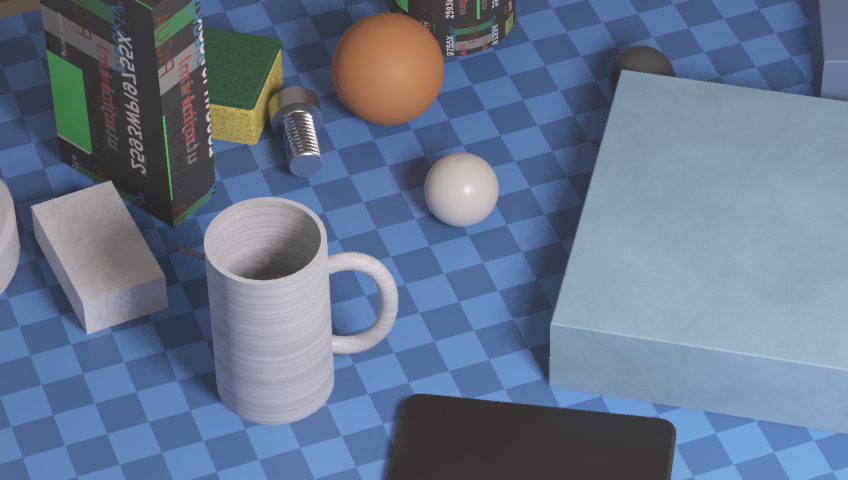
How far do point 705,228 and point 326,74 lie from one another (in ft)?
0.951

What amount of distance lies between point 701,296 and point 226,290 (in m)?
0.260

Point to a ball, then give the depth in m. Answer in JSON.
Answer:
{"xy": [387, 68], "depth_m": 1.879}

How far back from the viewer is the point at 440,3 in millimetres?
1931

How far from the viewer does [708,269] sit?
5.796ft

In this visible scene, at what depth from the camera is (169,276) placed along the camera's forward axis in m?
1.841

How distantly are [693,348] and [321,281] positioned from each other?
203mm

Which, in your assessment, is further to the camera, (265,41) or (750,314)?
(265,41)

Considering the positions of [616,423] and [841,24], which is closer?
[616,423]

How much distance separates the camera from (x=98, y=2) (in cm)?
177.9

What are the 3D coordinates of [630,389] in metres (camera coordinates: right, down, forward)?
(0.113, 0.082, 1.763)

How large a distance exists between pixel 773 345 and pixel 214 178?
356mm

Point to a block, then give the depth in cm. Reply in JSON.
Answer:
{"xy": [99, 257], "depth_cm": 181.7}

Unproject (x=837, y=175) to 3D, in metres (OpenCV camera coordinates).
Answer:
(0.233, -0.036, 1.817)

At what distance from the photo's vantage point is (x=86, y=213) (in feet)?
6.044

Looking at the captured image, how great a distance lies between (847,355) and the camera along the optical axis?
1.720 m

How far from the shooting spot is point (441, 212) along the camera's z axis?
1.844 metres

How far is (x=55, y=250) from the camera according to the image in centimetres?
182.2
